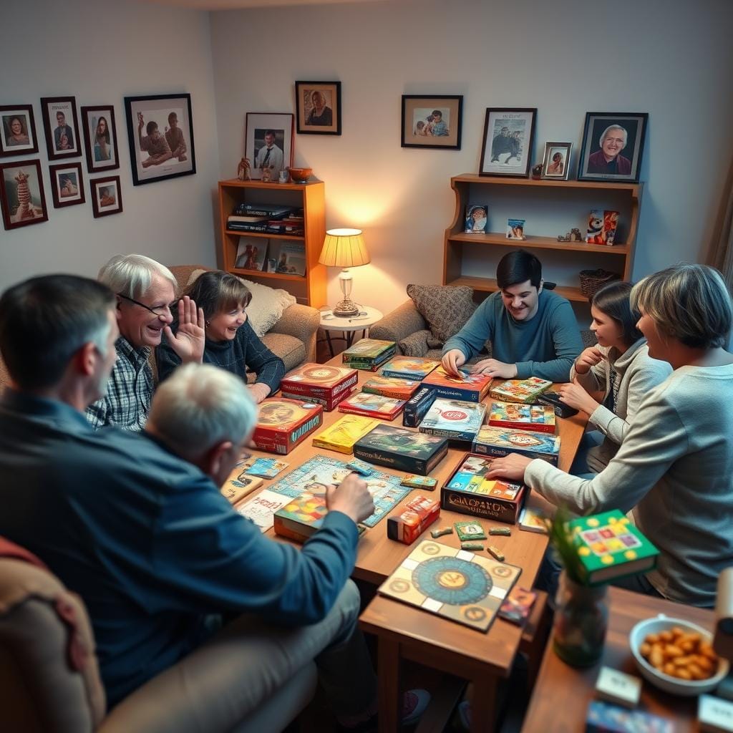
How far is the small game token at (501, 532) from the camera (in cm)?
170.7
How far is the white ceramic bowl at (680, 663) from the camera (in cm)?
118.0
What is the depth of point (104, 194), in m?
4.082
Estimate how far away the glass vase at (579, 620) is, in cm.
124.4
